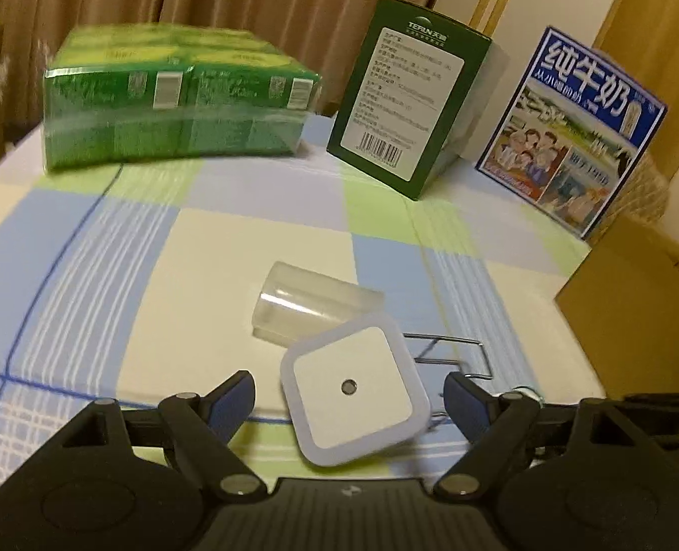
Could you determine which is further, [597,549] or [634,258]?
[634,258]

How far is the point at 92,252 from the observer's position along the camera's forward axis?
0.218 metres

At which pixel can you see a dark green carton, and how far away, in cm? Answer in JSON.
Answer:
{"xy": [410, 97], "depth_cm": 35.3}

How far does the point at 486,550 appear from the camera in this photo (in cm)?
4.1

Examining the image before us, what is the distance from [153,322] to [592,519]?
219 millimetres

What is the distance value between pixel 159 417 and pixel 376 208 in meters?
0.315

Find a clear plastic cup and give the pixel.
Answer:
(310, 298)

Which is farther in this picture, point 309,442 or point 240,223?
point 240,223

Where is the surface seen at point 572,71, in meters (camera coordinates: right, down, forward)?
(0.341, -0.307, 0.417)

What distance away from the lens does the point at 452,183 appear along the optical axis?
49.2cm

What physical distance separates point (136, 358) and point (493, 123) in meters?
0.597

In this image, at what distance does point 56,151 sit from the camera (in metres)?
0.242

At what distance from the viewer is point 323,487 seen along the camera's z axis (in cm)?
5.9

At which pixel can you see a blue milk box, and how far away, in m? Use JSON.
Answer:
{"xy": [576, 133], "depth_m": 0.460}

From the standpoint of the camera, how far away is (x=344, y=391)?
0.164 metres

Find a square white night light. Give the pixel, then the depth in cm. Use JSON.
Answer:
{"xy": [357, 390], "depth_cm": 16.1}

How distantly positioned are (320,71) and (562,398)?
1236mm

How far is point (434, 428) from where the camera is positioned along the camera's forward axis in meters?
0.208

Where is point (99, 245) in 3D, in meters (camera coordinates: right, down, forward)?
(-0.169, -0.022, 0.225)

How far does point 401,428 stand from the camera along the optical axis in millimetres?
145

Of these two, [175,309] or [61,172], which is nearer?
[175,309]

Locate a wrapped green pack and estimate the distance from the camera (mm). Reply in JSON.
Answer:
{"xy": [179, 102], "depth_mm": 281}
